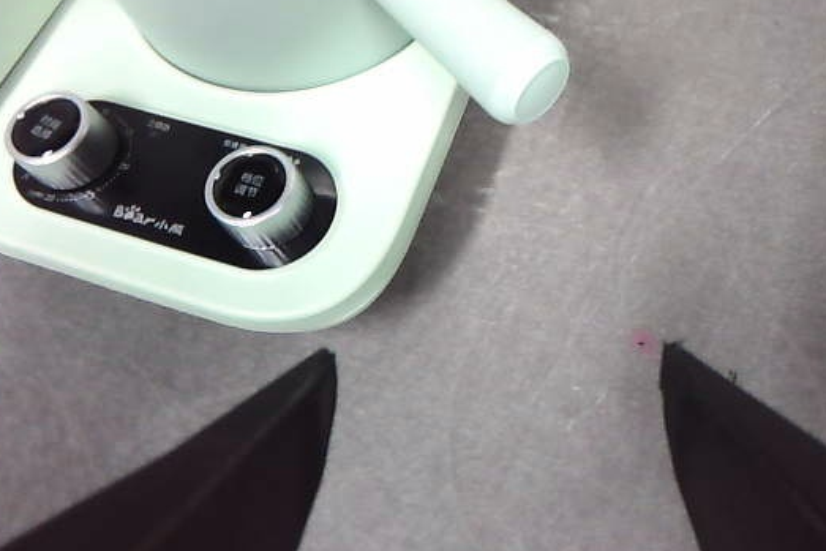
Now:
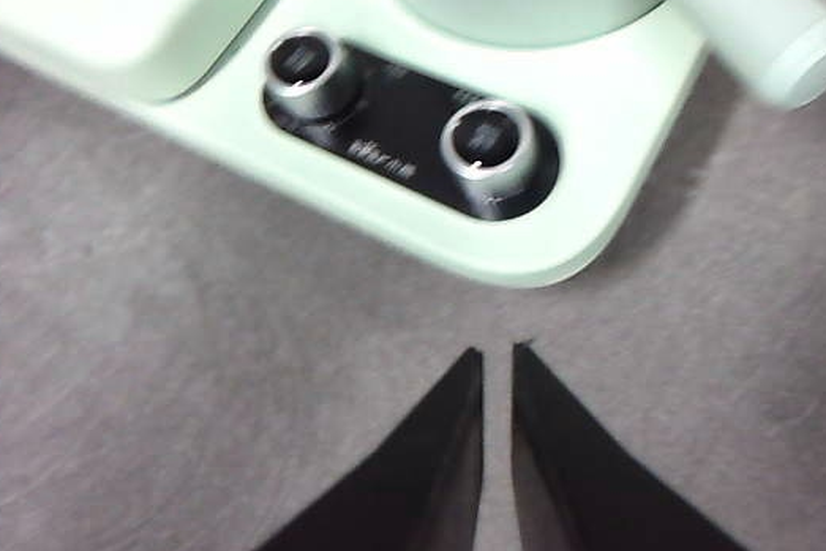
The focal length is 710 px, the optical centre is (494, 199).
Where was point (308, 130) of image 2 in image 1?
[66, 200]
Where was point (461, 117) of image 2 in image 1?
[221, 169]
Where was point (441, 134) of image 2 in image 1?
[204, 189]
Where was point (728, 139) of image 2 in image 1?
[509, 155]
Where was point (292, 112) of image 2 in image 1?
[48, 184]
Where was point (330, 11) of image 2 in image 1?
[84, 73]
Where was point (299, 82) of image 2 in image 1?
[48, 152]
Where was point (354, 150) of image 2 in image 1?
[117, 217]
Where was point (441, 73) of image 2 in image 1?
[206, 124]
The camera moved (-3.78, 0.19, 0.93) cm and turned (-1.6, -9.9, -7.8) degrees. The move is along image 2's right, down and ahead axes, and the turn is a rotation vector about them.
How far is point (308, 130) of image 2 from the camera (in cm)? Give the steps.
In image 1: (66, 200)
Lens distortion: small
Corrected for the turn = (66, 200) rotated by (1.6, 9.9, 7.8) degrees = (223, 135)
Disparity in x = 223 − 308 = -85 px
Pixels from centre = 223 − 494 = -271 px
Depth = (focal length × move right − pixels from centre × move ahead) ÷ disparity = (710 × (-3.78) − (-271) × 0.93) ÷ (-85) = (-2683.8 − (-252.03)) ÷ (-85) = -2431.77 ÷ (-85) = 28.6 cm
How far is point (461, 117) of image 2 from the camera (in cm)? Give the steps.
In image 1: (221, 169)
Lens distortion: small
Corrected for the turn = (221, 169) rotated by (1.6, 9.9, 7.8) degrees = (361, 124)
Disparity in x = 361 − 461 = -100 px
Pixels from centre = 361 − 494 = -133 px
Depth = (focal length × move right − pixels from centre × move ahead) ÷ disparity = (710 × (-3.78) − (-133) × 0.93) ÷ (-100) = (-2683.8 − (-123.69)) ÷ (-100) = -2560.11 ÷ (-100) = 25.6 cm
